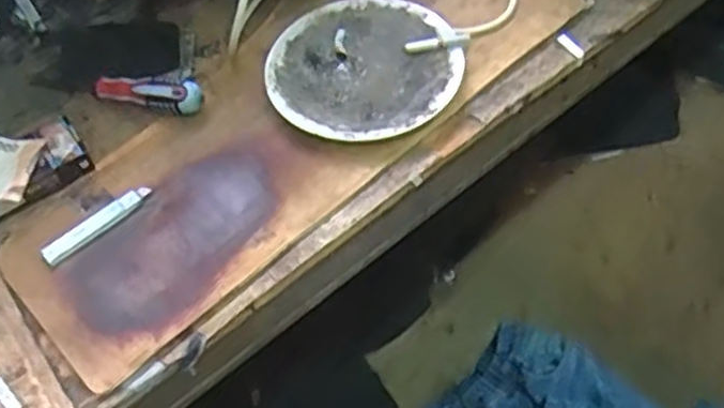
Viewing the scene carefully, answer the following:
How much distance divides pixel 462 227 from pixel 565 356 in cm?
32.6

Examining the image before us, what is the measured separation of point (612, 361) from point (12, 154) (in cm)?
107.4

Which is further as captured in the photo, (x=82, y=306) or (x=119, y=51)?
(x=119, y=51)

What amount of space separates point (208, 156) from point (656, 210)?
41.82 inches

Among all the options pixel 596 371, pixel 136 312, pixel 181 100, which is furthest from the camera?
pixel 596 371

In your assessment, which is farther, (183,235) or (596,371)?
(596,371)

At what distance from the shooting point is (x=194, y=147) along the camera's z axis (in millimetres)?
675

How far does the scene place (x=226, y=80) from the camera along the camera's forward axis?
715 mm

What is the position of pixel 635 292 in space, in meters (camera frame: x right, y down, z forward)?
(0.497, 0.160, 1.419)

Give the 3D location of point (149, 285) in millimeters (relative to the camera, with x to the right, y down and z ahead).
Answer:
(-160, 60, 599)

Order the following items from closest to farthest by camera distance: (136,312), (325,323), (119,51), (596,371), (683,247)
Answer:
(136,312) → (119,51) → (596,371) → (325,323) → (683,247)

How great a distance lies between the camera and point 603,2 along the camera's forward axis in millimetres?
734

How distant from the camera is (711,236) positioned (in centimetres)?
144.3

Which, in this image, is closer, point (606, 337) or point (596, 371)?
point (596, 371)

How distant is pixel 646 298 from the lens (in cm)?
141.2

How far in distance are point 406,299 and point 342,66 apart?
72.3cm

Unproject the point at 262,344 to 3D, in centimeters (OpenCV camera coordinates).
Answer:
(-8.1, 11.4, 65.7)

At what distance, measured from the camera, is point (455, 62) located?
66.8 centimetres

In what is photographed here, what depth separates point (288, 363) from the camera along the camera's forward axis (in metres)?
1.289

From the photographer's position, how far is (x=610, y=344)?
138.9 centimetres

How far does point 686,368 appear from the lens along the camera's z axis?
1.343 metres

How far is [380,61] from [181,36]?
0.197 meters

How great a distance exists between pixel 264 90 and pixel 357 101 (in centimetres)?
8.2
